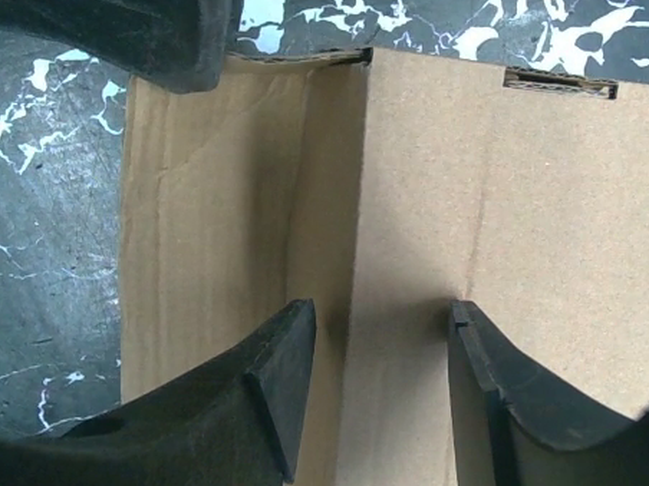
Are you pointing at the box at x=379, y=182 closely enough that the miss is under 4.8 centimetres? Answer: Yes
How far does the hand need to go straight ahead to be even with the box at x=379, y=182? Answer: 0.014 metres
